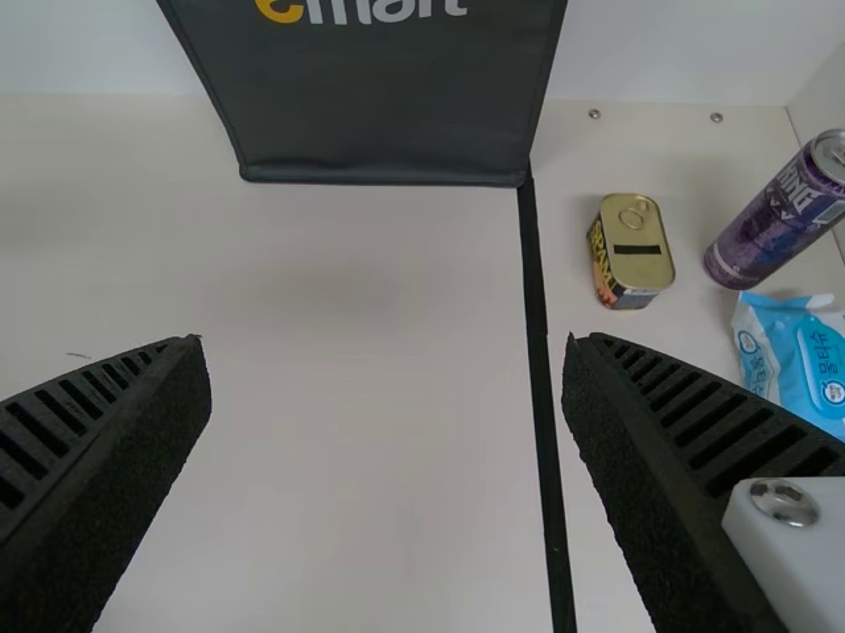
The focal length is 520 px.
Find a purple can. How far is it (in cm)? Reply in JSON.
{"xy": [779, 218], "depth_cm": 40.4}
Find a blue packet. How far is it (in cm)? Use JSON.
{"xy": [792, 360], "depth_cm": 40.8}
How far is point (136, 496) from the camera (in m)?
0.083
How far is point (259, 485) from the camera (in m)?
0.413
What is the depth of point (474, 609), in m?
0.379
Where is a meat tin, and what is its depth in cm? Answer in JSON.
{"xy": [633, 252], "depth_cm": 45.5}
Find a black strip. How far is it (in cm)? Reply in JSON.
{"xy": [540, 318], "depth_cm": 47.8}
